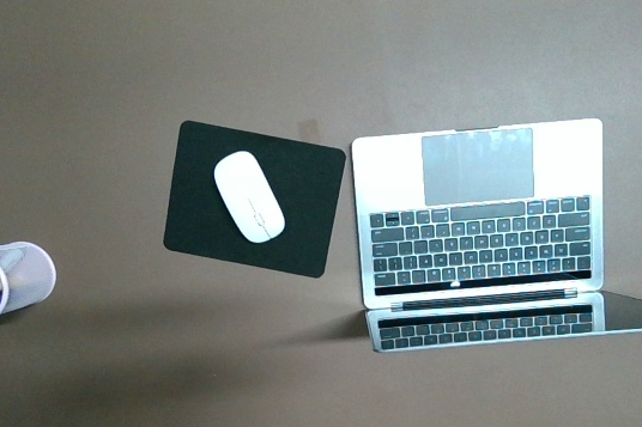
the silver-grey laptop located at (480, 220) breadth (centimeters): 30
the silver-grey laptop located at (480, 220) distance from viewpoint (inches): 22
